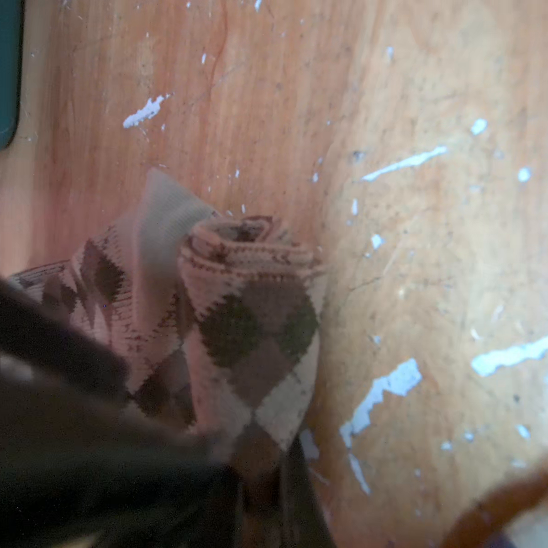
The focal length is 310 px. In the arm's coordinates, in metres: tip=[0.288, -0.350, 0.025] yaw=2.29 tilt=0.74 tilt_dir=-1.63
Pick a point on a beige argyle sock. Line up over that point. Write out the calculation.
Beige argyle sock: pixel (252, 322)
Where the gripper would land: (274, 424)
Offset right in the image ~ 0.018 m, ignoring height (the point only appears left of the landing spot because of the viewpoint)
Offset up in the image ~ 0.039 m
Image right, in the arm's axes = (cos(yaw), sin(yaw)) = (cos(2.29), sin(2.29)) = (-0.659, 0.752)
Image up, in the arm's axes = (-sin(yaw), cos(yaw)) = (-0.752, -0.659)
Move = offset right * image right + offset up * image up = 0.018 * (-0.659, 0.752) + 0.039 * (-0.752, -0.659) = (-0.041, -0.012) m
Goal = tip + move = (0.288, -0.350) + (-0.041, -0.012) = (0.247, -0.362) m
Length of the move = sqrt((-0.041)**2 + (-0.012)**2) = 0.043 m
Lined up to begin with (within 0.02 m)? 0.043 >= 0.02, so no
